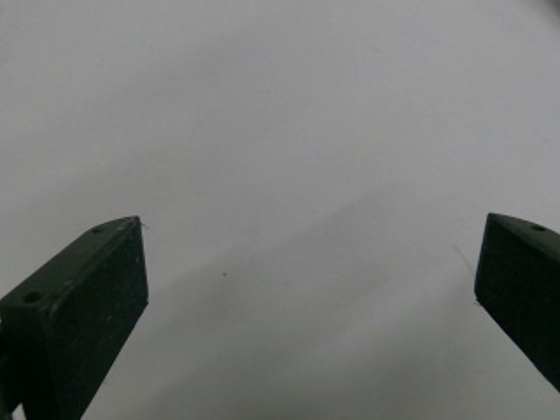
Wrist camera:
Pixel (69,275) or pixel (450,174): which one is nearer the camera? Pixel (69,275).
Give me the depth of pixel (286,186). 13.8 cm.
Could you check if pixel (102,170) is closer to the camera than 6.6 cm? True or false? False.
